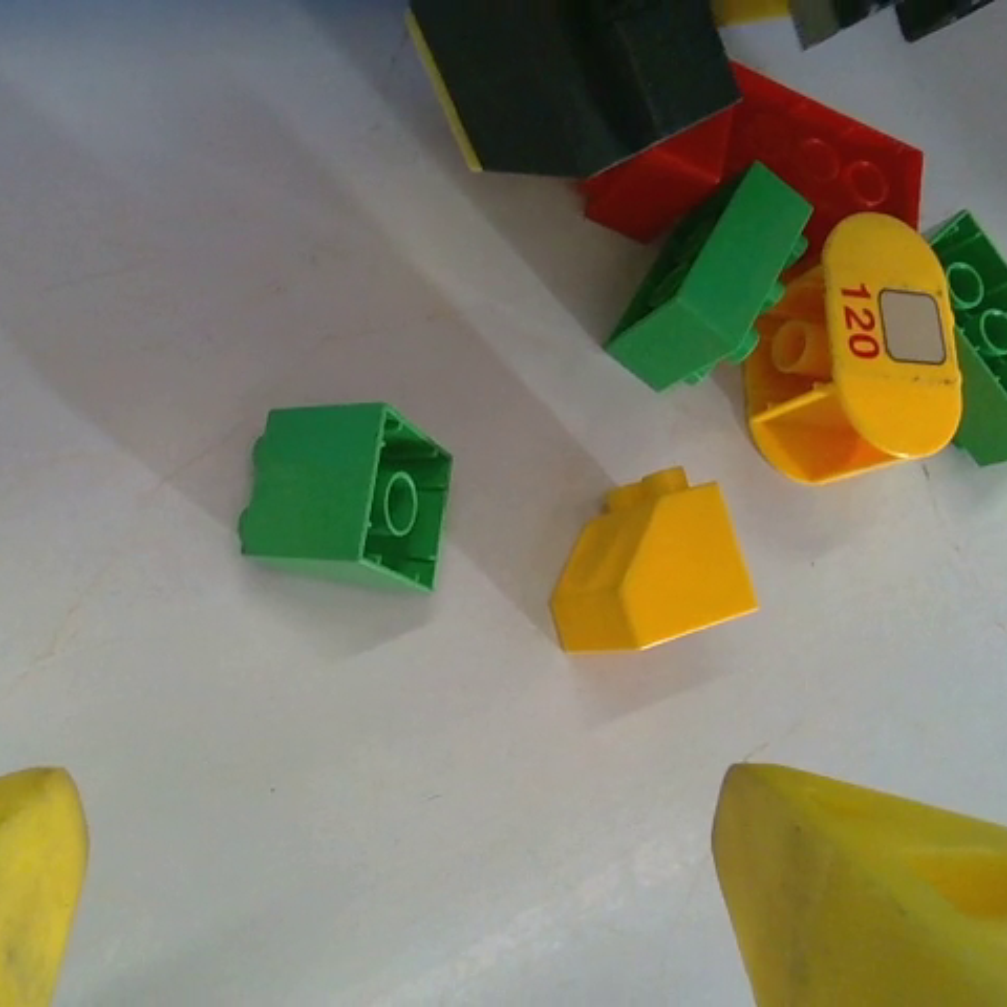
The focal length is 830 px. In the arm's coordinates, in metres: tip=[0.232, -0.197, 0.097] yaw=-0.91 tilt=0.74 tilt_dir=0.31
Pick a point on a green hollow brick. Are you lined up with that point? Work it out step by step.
Green hollow brick: pixel (349, 498)
Going straight down, the gripper lands at: (278, 761)
Gap right in the image: about 0.008 m
Gap up in the image: about 0.049 m
Image right, in the arm's axes = (cos(yaw), sin(yaw)) = (cos(-0.91), sin(-0.91)) = (0.614, -0.790)
Image up, in the arm's axes = (-sin(yaw), cos(yaw)) = (0.790, 0.614)
Move = gap right * image right + gap up * image up = 0.008 * (0.614, -0.790) + 0.049 * (0.790, 0.614) = (0.044, 0.024) m
Target = tip + move = (0.232, -0.197) + (0.044, 0.024) = (0.276, -0.173) m
Distance to move = sqrt(0.044^2 + 0.024^2) = 0.050 m
Lined up (within 0.02 m)? 0.050 >= 0.02, so no
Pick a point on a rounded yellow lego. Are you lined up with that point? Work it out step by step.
Rounded yellow lego: pixel (852, 376)
Going straight down, the gripper lands at: (278, 761)
Gap right in the image: about 0.128 m
Gap up in the image: about 0.084 m
Image right, in the arm's axes = (cos(yaw), sin(yaw)) = (cos(-0.91), sin(-0.91)) = (0.614, -0.790)
Image up, in the arm's axes = (-sin(yaw), cos(yaw)) = (0.790, 0.614)
Move = gap right * image right + gap up * image up = 0.128 * (0.614, -0.790) + 0.084 * (0.790, 0.614) = (0.145, -0.050) m
Target = tip + move = (0.232, -0.197) + (0.145, -0.050) = (0.377, -0.247) m
Distance to move = sqrt(0.145^2 + (-0.050)^2) = 0.153 m
Lined up (within 0.02 m)? 0.153 >= 0.02, so no
